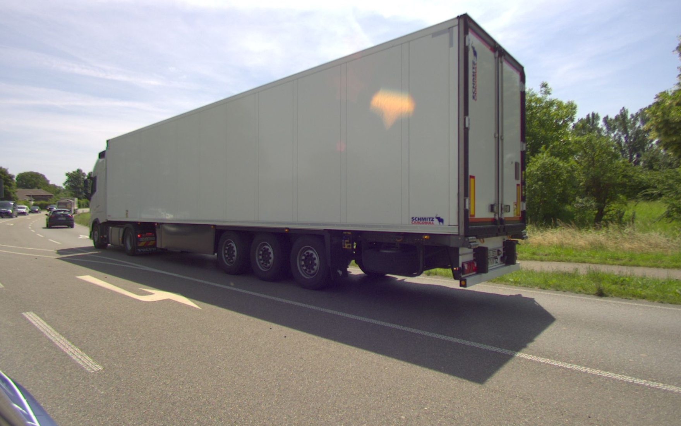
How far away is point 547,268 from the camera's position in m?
10.2

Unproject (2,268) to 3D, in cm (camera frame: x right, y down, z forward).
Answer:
(-869, 139, 970)

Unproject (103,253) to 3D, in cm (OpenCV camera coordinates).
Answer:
(-810, 136, 1300)

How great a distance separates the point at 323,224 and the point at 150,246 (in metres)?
7.37

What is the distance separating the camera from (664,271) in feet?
30.2

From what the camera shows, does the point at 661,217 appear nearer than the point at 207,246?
No

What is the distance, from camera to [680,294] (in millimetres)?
6537

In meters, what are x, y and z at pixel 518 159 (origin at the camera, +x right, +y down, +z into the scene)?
(2.13, -0.62, 4.68)

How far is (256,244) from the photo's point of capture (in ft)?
26.9

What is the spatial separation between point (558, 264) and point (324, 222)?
751 cm

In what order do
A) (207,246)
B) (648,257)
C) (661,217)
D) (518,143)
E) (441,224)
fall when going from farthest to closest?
1. (661,217)
2. (648,257)
3. (207,246)
4. (441,224)
5. (518,143)

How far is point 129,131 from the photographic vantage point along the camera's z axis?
485 inches

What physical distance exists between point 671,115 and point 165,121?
13.9m

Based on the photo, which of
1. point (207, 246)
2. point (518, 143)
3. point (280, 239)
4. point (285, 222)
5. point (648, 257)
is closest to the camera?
point (518, 143)

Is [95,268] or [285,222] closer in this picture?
[285,222]

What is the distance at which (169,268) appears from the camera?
380 inches

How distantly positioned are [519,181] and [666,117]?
936 centimetres

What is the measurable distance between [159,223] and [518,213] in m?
10.9

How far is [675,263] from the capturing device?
998cm

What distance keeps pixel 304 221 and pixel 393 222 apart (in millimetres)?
1907

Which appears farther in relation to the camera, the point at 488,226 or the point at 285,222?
the point at 285,222

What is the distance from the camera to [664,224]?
828 inches

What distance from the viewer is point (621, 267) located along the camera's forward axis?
32.5 ft
